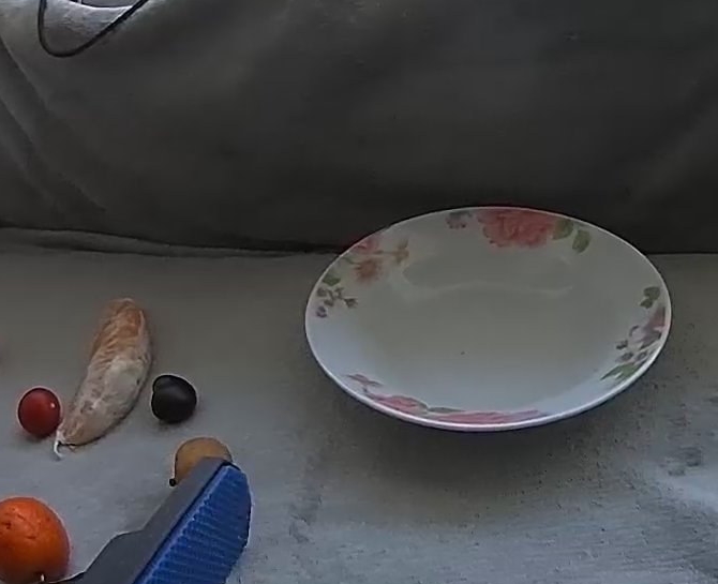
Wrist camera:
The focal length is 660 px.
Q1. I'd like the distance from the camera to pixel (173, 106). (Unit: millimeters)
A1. Around 388 mm.

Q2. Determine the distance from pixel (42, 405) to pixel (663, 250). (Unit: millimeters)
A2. Around 380 mm.

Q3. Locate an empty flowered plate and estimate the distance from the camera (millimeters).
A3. (342, 345), 319 mm

